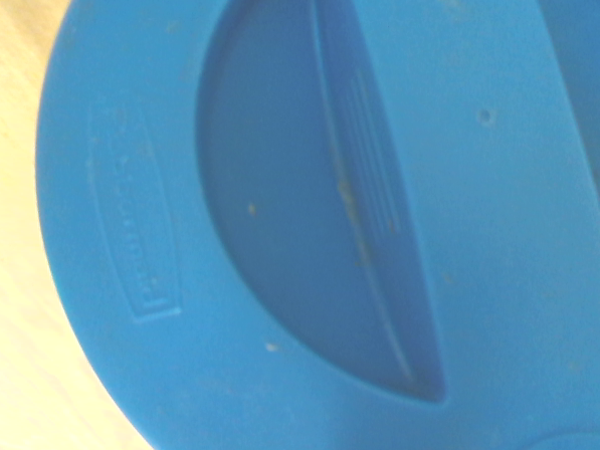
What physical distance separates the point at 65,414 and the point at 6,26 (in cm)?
27.9

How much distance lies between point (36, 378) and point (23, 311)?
61mm

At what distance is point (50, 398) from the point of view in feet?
1.400

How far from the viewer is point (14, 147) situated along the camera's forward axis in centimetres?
31.3

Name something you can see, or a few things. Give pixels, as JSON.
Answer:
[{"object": "blue lid", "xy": [327, 232]}]

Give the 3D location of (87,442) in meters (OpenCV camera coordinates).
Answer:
(-0.159, 0.163, 0.462)

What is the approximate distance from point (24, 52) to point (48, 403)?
25.2 cm

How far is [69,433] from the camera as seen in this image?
17.81 inches

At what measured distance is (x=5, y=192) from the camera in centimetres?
32.4

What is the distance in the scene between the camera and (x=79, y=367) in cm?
42.1

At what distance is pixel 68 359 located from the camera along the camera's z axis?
0.413 meters

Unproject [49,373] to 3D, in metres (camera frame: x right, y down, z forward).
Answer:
(-0.168, 0.100, 0.414)

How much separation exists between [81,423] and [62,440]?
0.067 ft

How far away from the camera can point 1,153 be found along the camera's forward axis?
0.312 meters

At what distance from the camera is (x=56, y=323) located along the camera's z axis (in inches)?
15.49
